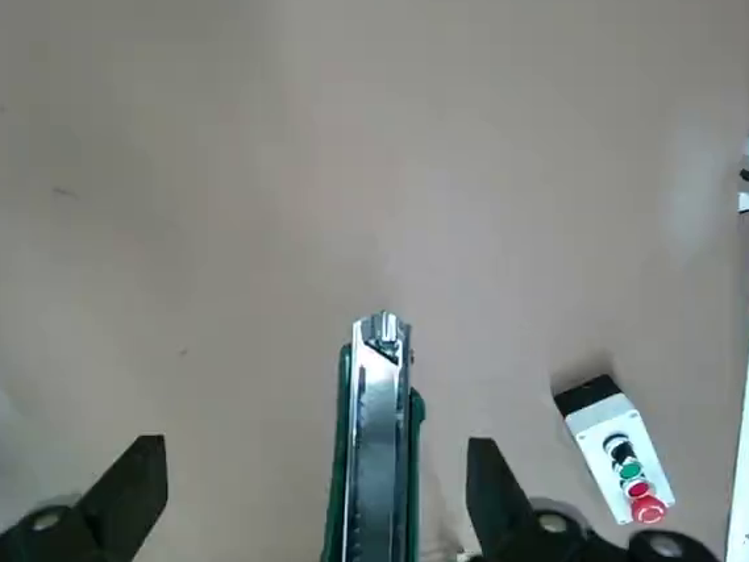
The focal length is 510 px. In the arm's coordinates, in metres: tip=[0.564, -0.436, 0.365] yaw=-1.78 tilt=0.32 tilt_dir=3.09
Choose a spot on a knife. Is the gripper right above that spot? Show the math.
Knife: pixel (378, 429)
Where the gripper would land: (324, 171)
Offset right in the picture ≈ 0.020 m
Offset up in the picture ≈ -0.017 m
Picture right, in the arm's axes = (cos(yaw), sin(yaw)) = (cos(-1.78), sin(-1.78)) = (-0.208, -0.978)
Picture up, in the arm's axes = (-sin(yaw), cos(yaw)) = (0.978, -0.208)
Move = offset right · picture right + offset up · picture up = 0.020 · (-0.208, -0.978) + (-0.017) · (0.978, -0.208) = (-0.021, -0.016) m
New position = tip + move = (0.564, -0.436) + (-0.021, -0.016) = (0.543, -0.452) m
Length of the move = √((-0.021)² + (-0.016)²) = 0.026 m
Lined up (within 0.02 m)? 0.026 ≥ 0.02, so no
